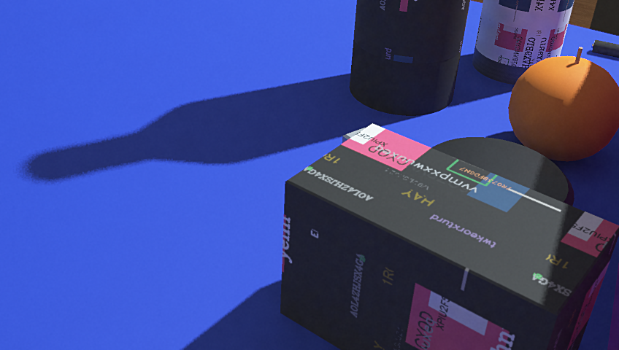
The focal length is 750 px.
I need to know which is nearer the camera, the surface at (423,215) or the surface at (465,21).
The surface at (423,215).
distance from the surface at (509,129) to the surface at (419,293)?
Approximately 251 millimeters.
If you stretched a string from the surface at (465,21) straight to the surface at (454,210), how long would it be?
Approximately 240 millimeters.
